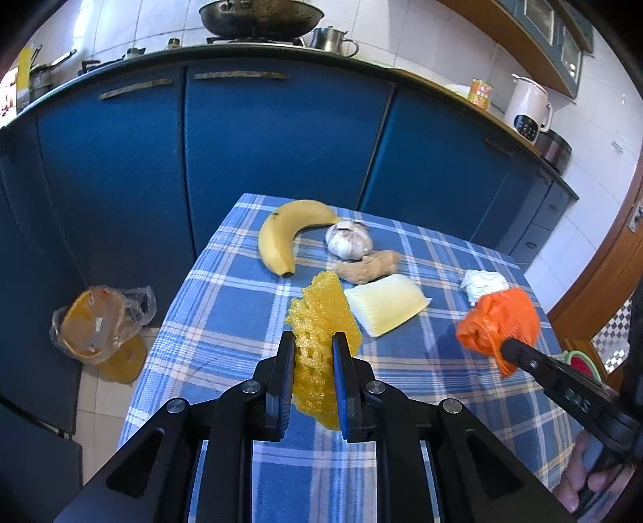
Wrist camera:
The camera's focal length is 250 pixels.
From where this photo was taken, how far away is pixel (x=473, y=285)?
Roughly 26.6 centimeters from the viewpoint.
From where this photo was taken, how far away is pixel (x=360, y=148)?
Roughly 44.8 centimeters from the viewpoint.
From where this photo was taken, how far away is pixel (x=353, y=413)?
Roughly 6.8 centimeters from the viewpoint.
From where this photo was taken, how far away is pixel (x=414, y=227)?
Roughly 38.7 centimeters from the viewpoint.
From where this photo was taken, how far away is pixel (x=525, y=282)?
Roughly 36.0 centimeters from the viewpoint.
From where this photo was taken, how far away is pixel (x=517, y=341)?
Roughly 14.5 centimeters from the viewpoint.
